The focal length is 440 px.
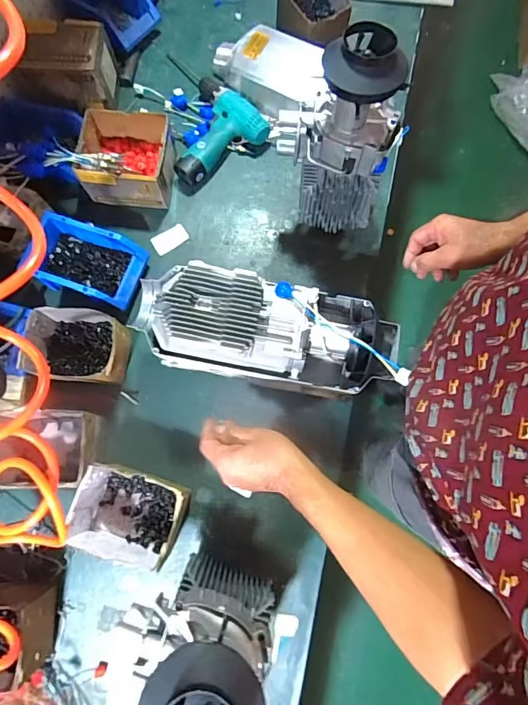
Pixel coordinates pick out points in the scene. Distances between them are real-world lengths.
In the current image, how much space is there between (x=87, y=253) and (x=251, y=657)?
25.84 inches

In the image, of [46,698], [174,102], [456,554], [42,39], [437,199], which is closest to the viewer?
[456,554]

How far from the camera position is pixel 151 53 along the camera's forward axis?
894 mm

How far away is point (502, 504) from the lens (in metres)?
0.265

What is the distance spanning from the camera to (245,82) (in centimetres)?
81.7

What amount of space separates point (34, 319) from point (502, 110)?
1.845 m

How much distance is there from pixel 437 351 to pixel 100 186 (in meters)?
0.644

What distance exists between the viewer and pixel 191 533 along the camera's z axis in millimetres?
715

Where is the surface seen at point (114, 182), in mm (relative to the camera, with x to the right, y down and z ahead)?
(-262, -298, 740)

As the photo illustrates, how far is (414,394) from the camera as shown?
443mm

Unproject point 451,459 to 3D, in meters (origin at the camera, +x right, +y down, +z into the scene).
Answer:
(0.153, 0.087, 0.370)

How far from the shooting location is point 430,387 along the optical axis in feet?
1.362

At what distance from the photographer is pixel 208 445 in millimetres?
562

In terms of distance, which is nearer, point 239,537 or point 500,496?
point 500,496

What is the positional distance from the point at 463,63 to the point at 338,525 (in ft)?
6.888

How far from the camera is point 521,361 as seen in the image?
273mm

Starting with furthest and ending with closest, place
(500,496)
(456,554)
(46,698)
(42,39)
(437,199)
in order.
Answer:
1. (437,199)
2. (42,39)
3. (46,698)
4. (456,554)
5. (500,496)

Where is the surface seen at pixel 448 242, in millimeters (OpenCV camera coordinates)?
(246, -147, 581)

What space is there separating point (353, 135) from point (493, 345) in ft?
1.350

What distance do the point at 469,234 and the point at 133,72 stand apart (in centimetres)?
76.3

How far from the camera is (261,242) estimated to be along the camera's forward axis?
81.3 centimetres

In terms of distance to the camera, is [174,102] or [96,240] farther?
[174,102]

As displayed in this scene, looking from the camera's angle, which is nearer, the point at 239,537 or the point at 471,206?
the point at 239,537
